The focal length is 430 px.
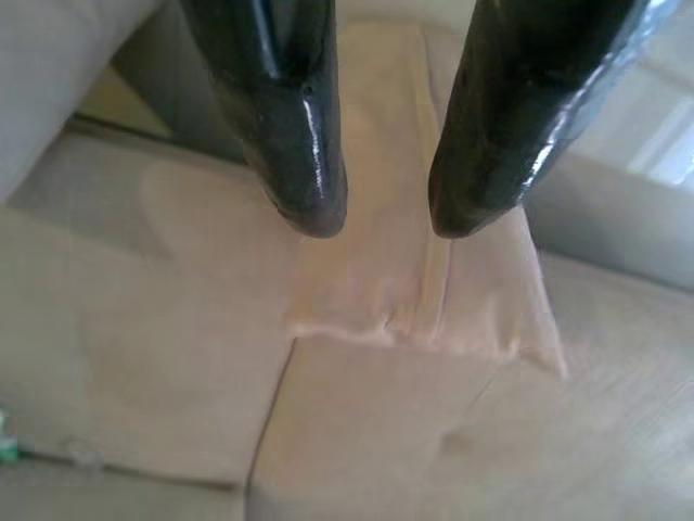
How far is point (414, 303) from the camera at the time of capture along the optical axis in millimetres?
381

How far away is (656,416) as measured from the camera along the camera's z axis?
66.5 centimetres

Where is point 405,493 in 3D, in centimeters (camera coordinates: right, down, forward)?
(11.5, 44.9, 85.3)

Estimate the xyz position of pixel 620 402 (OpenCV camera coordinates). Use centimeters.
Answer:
(41.1, 20.4, 64.5)

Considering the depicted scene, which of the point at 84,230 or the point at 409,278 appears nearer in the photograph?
the point at 409,278

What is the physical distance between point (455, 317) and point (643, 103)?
0.60 metres

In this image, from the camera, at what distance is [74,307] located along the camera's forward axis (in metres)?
0.55

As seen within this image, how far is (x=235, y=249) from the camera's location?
508 millimetres

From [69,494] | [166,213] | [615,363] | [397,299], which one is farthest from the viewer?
[69,494]

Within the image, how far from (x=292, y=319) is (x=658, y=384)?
0.57 m

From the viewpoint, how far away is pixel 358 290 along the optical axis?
0.38 meters

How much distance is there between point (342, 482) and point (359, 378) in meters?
0.33

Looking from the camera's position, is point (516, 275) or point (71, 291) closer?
point (516, 275)

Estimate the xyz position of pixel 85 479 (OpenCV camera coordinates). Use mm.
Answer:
(-522, 425, 857)

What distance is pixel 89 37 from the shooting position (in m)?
0.47

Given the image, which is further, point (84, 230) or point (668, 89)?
point (668, 89)

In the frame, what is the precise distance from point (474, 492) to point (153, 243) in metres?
0.75

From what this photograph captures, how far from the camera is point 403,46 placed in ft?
1.82

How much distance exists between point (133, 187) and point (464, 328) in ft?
1.22

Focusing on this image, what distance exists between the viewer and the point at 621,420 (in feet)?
2.21

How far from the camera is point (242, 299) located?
54.9 cm

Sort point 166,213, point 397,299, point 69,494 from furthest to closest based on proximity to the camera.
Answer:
point 69,494, point 166,213, point 397,299

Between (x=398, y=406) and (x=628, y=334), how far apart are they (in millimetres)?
340
